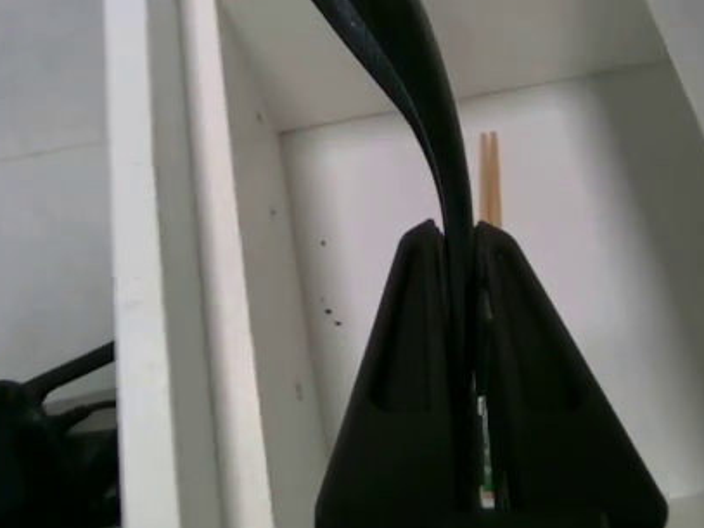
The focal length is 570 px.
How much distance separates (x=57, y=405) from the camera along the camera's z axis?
510mm

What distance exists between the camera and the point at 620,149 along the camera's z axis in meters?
0.360

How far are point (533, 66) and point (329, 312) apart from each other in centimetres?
21.3

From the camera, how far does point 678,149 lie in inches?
13.87

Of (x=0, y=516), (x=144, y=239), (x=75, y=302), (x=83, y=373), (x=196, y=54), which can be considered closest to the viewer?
(x=144, y=239)

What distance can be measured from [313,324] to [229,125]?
0.498ft

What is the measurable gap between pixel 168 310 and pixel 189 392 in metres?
0.030

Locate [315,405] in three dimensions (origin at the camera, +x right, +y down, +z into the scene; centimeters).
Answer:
(-2.1, 8.5, 34.1)

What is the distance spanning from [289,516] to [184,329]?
90mm

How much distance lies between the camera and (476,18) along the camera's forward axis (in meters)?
0.317

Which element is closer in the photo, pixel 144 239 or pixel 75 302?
pixel 144 239

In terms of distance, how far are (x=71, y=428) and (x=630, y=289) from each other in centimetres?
44.9

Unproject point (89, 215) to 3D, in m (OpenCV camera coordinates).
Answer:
(-0.379, -0.070, 0.857)

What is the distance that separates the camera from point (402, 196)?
38.3 cm

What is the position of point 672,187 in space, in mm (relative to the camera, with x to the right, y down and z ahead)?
(210, -50, 347)

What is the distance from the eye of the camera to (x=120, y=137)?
22.0cm

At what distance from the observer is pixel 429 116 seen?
0.317 ft

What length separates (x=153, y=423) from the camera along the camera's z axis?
0.629 ft

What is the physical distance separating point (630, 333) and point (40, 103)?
0.949 m

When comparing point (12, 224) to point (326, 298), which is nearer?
point (326, 298)

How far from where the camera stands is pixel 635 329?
1.074ft

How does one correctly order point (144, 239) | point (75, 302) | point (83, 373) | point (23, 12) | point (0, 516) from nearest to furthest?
point (144, 239)
point (0, 516)
point (83, 373)
point (75, 302)
point (23, 12)

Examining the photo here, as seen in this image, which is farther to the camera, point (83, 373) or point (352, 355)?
point (83, 373)
